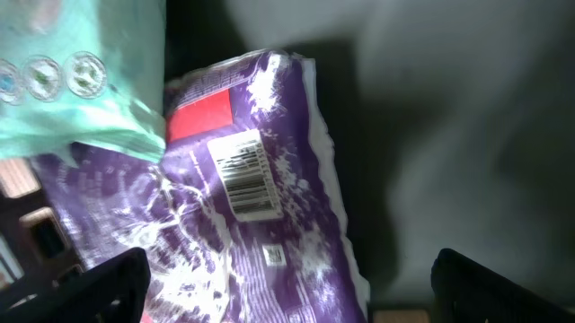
A curtain drawn sideways across the camera's view hides the pale teal pack at pixel <83, 45> sooner than the purple packet at pixel <230, 211>. Was it drawn from the left or right? left
If I tell you to grab whichever is farther left in the image, which do you take, the pale teal pack at pixel <83, 45> or the purple packet at pixel <230, 211>? the pale teal pack
